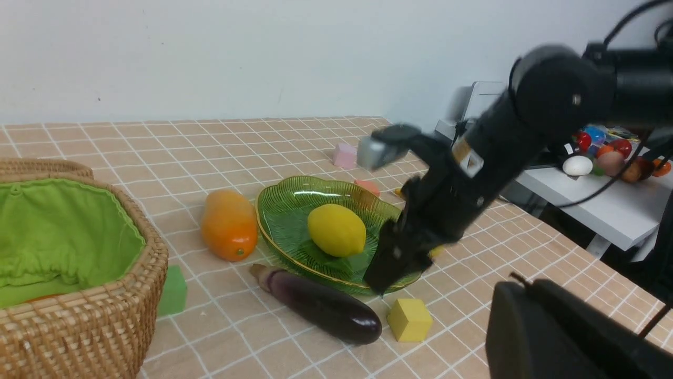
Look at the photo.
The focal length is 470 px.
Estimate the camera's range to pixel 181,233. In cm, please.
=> 61.5
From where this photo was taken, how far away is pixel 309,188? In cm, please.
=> 76.5
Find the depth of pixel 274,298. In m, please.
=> 0.568
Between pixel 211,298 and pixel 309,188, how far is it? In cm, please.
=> 27.9
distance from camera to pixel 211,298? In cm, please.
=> 53.6
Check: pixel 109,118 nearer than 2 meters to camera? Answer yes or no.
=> Yes
